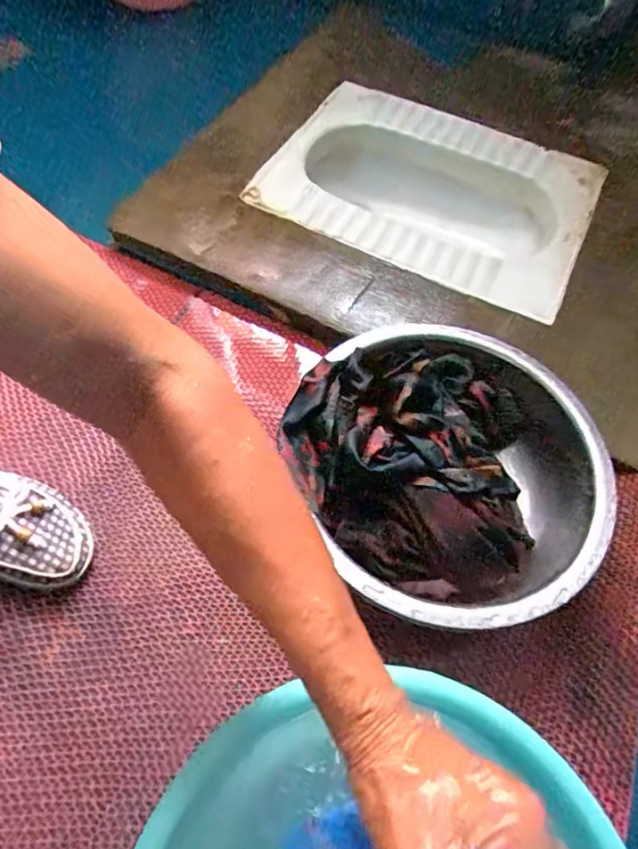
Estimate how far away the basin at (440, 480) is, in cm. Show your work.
Edge pixels: (293, 476), (615, 478)
True size ≈ 33.1 cm
Size in pixels = √((615 − 293)² + (478 − 476)²) = 322 px
Focal length ≈ 510 px
Distance = focal length × true size ÷ size in pixels = 510 × 33.1 ÷ 322 = 52.4 cm
